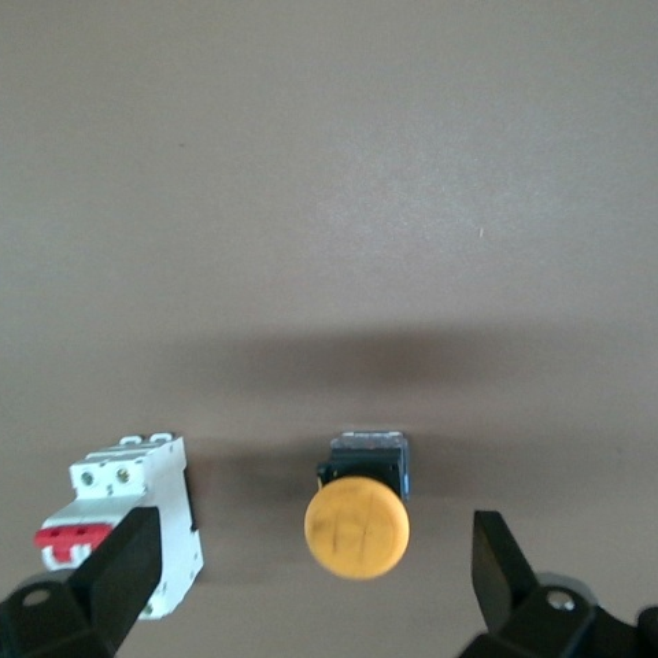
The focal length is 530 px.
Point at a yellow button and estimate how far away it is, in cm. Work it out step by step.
Position in the image: (355, 517)
Edge pixels: (305, 527), (409, 527)
Span in pixels = 409 - 305 = 104 px
Actual span ≈ 3.9 cm
Distance from the camera = focal length · actual span / span in pixels = 530 · 3.9 / 104 = 19.9 cm
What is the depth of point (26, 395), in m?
0.288
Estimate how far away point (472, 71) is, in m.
0.246
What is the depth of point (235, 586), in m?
0.287
